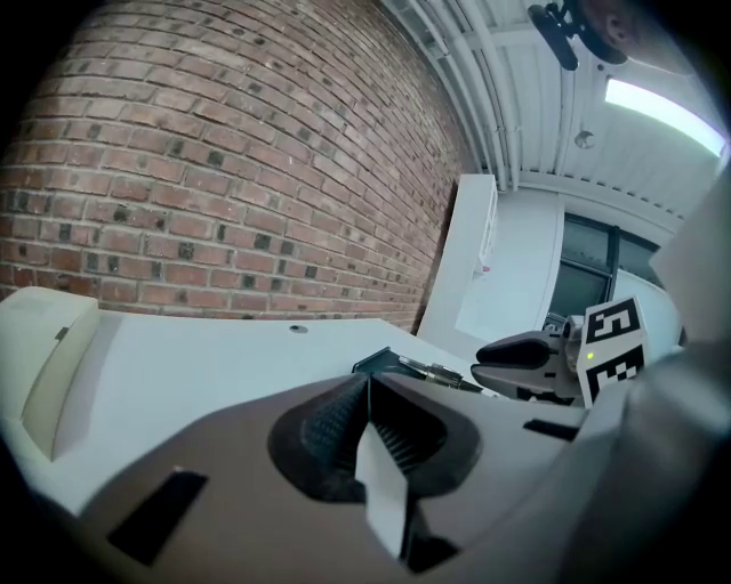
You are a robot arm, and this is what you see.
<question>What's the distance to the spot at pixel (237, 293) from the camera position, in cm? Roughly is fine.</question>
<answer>Roughly 42 cm.</answer>
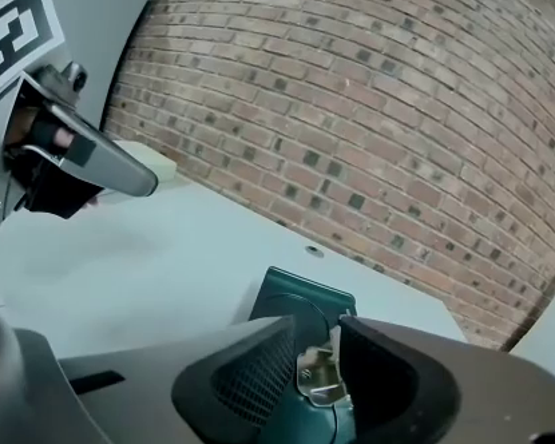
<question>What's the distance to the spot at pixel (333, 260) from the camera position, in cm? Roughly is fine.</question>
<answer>Roughly 56 cm.</answer>
